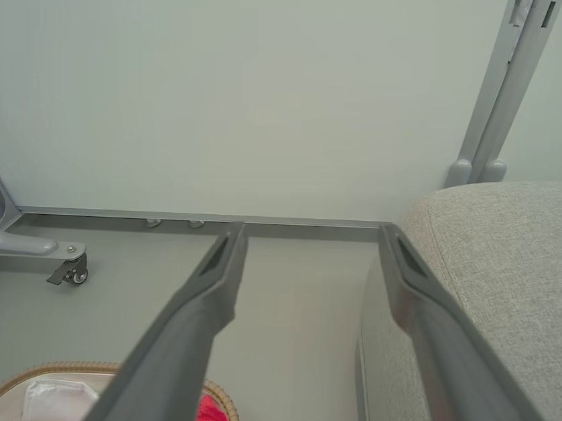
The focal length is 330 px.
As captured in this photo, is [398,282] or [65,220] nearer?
[398,282]

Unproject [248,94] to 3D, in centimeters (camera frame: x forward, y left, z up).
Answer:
(56.5, 5.5, 20.0)

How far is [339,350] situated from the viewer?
55.4cm

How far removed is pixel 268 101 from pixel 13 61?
17.50 inches

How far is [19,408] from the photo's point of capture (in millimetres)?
389

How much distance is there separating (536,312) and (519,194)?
151mm

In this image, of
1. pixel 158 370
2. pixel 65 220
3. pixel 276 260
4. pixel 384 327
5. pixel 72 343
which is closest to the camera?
pixel 158 370

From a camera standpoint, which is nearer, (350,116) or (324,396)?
(324,396)

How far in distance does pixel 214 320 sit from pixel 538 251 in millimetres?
277

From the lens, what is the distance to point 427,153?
23.57 inches

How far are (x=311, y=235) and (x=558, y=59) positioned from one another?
1.850ft

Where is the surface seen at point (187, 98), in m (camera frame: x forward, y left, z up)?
(0.578, 0.162, 0.197)

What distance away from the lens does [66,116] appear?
621 millimetres

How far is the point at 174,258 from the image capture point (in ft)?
2.416

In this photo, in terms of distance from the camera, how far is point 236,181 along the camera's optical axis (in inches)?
26.60

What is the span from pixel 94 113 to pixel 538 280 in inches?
27.30

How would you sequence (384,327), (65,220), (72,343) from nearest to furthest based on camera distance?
(384,327), (72,343), (65,220)

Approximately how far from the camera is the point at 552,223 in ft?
0.881

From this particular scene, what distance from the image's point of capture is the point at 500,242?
10.43 inches

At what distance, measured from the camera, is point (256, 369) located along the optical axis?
1.756ft

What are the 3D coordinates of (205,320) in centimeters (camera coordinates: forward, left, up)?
(7.9, 1.8, -2.6)

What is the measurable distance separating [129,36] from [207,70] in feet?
0.424

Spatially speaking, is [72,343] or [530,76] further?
[72,343]
